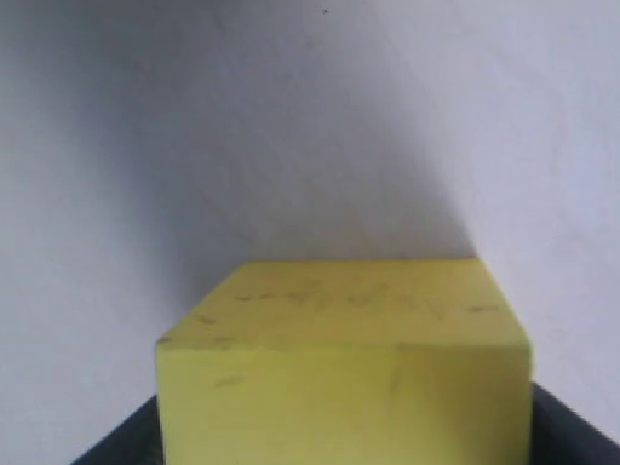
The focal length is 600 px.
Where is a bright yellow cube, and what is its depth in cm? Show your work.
Pixel: (344, 360)
Opposite edges: (160, 417), (530, 417)
Apparent size = 530 - 160 = 370 px
Real size ~ 6.0 cm
Distance from the camera = focal length * real size / apparent size = 600 * 6.0 / 370 = 9.7 cm
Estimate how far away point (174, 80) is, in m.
0.15
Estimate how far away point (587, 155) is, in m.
0.14
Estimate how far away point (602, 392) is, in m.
0.15
